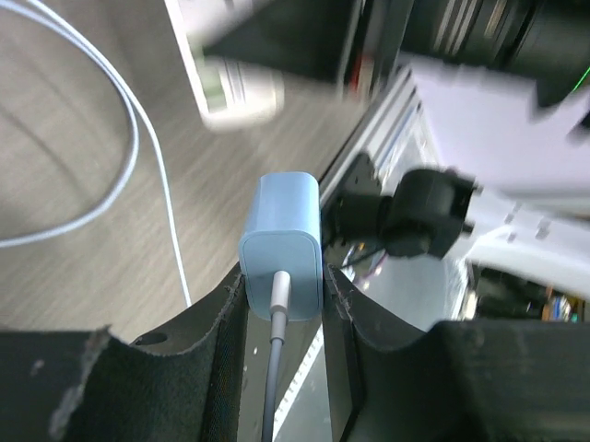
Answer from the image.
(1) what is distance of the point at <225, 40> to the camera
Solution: About 19.6 cm from the camera.
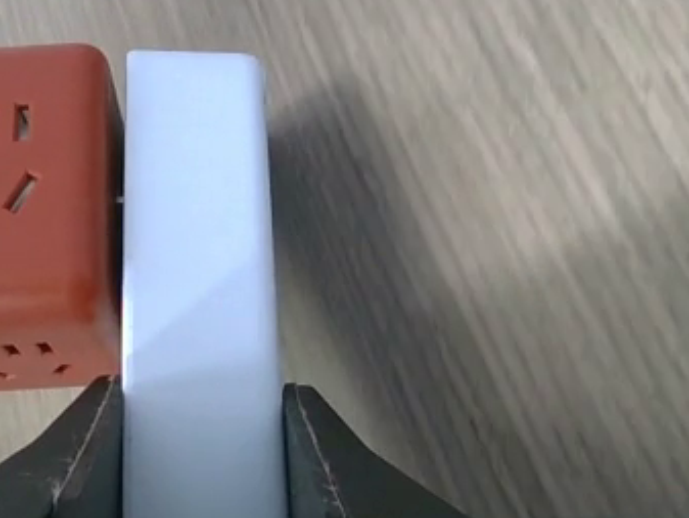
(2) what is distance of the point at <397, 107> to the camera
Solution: About 16.3 cm from the camera.
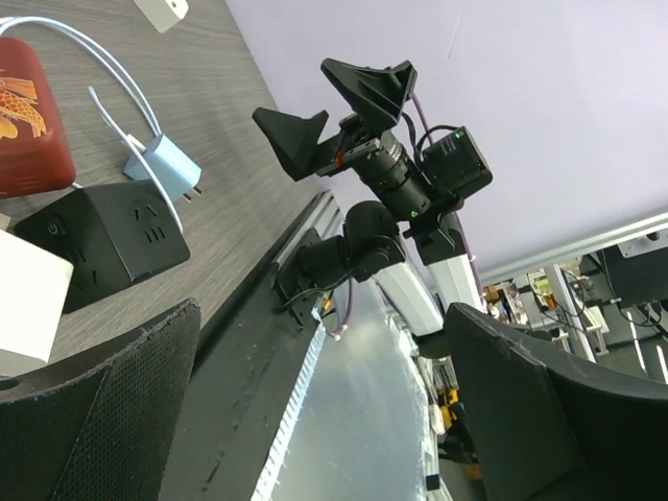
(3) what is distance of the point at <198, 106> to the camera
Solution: About 47.5 cm from the camera.
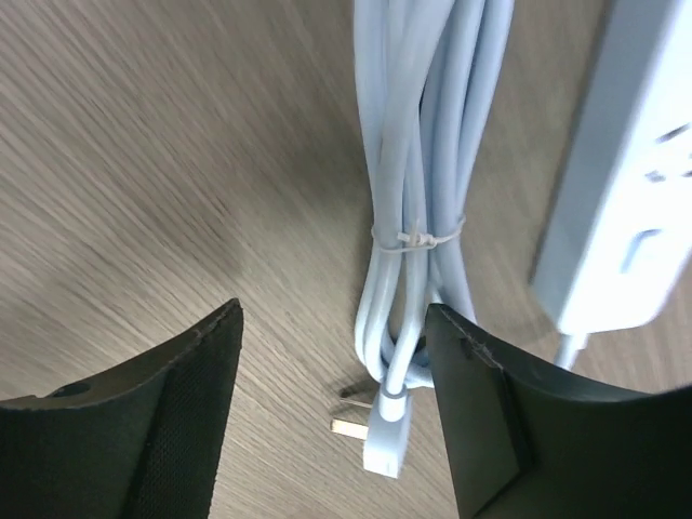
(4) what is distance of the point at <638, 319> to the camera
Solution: About 17.0 cm from the camera.
